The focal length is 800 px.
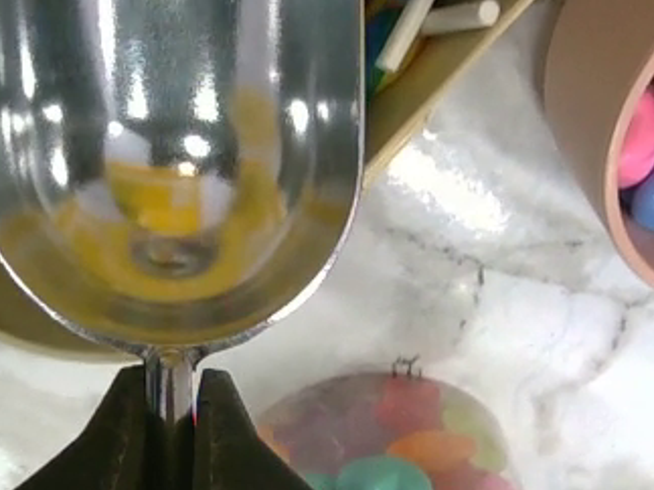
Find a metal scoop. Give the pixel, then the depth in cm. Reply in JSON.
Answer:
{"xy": [158, 37], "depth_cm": 11.0}

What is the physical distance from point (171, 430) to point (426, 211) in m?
0.100

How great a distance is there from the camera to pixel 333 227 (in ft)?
0.390

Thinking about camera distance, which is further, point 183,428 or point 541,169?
point 541,169

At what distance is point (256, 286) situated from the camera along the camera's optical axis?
0.392 ft

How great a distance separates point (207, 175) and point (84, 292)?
0.084ft

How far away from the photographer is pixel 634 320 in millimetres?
215

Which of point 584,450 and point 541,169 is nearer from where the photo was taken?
point 541,169

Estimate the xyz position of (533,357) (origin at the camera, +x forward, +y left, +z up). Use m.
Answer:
(0.219, -0.054, -0.030)

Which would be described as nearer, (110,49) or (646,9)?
(110,49)

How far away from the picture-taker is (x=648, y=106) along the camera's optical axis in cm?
15.7

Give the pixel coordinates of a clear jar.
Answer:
(401,452)

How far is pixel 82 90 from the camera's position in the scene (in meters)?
0.111

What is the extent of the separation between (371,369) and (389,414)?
0.014 m

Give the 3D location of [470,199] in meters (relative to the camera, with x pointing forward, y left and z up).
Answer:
(0.190, -0.032, 0.010)

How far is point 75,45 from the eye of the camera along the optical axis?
10.9cm

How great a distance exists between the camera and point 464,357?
0.217 m

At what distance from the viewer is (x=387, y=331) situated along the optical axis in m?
0.209

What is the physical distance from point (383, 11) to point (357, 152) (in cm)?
2.7
